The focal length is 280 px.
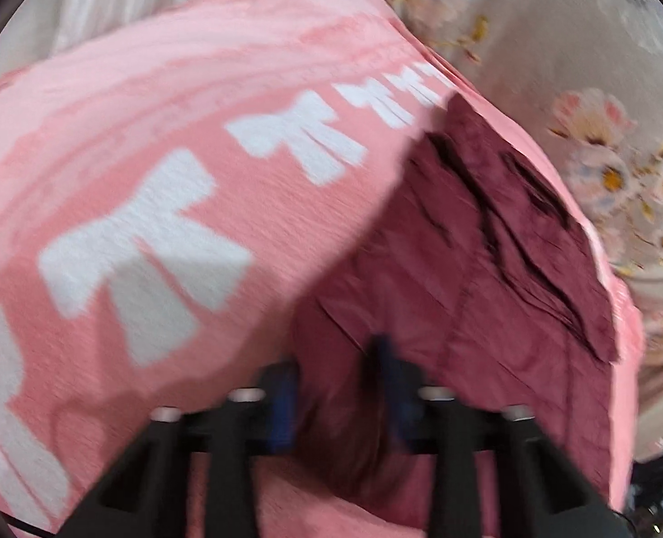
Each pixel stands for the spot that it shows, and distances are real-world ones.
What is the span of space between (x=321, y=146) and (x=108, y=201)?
0.151 meters

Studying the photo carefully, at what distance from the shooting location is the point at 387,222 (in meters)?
0.182

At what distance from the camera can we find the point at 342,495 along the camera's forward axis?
91 mm

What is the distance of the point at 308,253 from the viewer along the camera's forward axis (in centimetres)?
15.0

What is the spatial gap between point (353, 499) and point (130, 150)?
8.70 inches

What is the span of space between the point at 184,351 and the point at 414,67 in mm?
548

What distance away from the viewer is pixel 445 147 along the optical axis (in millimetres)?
252

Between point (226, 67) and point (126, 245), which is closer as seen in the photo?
point (126, 245)

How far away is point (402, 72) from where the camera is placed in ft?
1.228

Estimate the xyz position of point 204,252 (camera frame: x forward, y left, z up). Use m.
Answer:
(0.125, 0.061, 0.008)

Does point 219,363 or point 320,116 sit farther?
point 320,116

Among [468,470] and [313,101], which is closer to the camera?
[468,470]

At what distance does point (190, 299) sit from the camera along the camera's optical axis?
0.369 feet

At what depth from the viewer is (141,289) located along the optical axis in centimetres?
10.3

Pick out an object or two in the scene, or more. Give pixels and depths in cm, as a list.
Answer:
- pink blanket (160, 180): 12.8 cm

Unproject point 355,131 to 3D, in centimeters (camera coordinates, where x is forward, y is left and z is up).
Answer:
(22.7, -2.1, 12.3)

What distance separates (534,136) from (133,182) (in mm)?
735

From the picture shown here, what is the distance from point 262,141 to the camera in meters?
0.172
